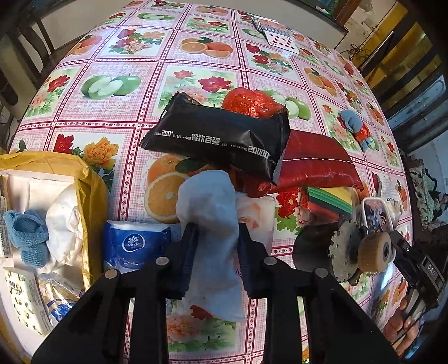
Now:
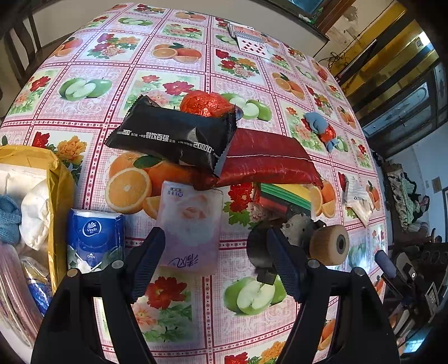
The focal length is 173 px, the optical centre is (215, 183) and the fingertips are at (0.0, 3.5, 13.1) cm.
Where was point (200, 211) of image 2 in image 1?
[253, 220]
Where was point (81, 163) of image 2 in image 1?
[113, 167]
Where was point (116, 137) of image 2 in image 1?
[153, 139]
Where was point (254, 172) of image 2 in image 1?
[306, 177]
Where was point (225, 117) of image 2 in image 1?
[276, 118]
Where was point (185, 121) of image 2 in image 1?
[236, 122]
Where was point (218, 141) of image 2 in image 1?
[274, 146]
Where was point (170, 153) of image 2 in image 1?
[218, 157]
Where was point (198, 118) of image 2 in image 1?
[248, 119]
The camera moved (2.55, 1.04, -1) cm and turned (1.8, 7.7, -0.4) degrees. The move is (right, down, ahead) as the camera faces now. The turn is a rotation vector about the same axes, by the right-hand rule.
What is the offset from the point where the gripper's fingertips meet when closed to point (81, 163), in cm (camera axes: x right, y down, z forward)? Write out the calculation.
In image 1: (113, 167)
Lens distortion: too large to triangulate
Depth by eye: about 14.3 cm
Right of the camera: about -14.3 cm
Down from the camera: about -2.2 cm
Offset = (right, down, depth) - fingertips = (-14.3, -2.2, 14.3) - (0.0, 3.5, 13.1) = (-14.3, -5.7, 1.2) cm
Between the fingers? no
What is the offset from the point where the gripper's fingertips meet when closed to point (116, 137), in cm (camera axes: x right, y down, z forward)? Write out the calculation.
In image 1: (153, 139)
Lens distortion: too large to triangulate
Depth by eye: about 15.6 cm
Right of the camera: about -10.4 cm
Down from the camera: about -4.8 cm
Offset = (right, down, depth) - fingertips = (-10.4, -4.8, 15.6) - (0.0, 3.5, 13.1) = (-10.4, -8.3, 2.5) cm
Between the fingers? no
